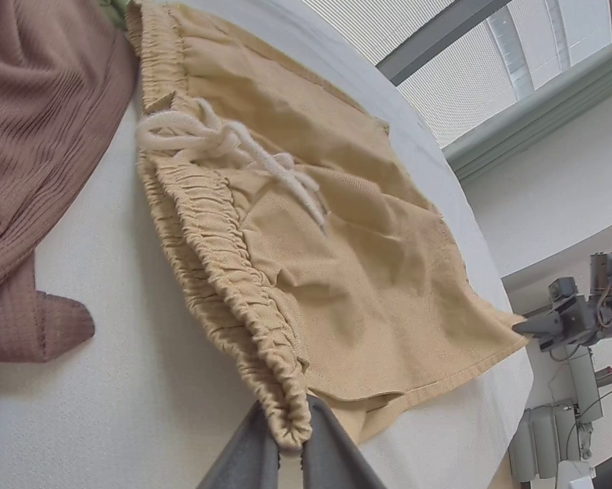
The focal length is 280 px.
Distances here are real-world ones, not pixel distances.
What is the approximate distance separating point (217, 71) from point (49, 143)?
0.374 ft

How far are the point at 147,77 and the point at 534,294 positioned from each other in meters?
2.78

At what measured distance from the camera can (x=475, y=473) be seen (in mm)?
262

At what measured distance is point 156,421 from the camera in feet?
0.30

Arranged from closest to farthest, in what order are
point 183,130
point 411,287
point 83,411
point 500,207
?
1. point 83,411
2. point 183,130
3. point 411,287
4. point 500,207

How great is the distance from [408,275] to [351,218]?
94mm

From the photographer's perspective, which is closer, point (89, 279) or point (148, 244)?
point (89, 279)

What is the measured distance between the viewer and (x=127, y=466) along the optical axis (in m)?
0.07

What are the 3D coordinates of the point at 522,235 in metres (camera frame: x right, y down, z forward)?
(1.463, -0.071, 1.635)

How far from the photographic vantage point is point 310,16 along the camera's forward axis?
69.5 cm

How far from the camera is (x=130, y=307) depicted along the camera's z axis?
107 millimetres

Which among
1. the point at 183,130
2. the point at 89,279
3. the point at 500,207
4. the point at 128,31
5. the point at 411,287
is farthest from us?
the point at 500,207

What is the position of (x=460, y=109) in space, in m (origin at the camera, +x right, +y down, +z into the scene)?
(0.942, -0.821, 1.497)

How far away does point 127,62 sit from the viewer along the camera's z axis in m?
0.15

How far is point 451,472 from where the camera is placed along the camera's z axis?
8.88 inches

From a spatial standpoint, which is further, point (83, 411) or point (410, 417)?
point (410, 417)

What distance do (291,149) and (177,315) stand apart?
13.9cm

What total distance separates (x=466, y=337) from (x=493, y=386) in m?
0.26

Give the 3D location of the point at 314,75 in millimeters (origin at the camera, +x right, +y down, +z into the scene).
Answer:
(16, -240, 364)

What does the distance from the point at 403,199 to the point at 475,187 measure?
77.10 inches

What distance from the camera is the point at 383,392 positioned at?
17.8cm

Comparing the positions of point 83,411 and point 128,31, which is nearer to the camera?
point 83,411

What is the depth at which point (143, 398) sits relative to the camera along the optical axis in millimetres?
92
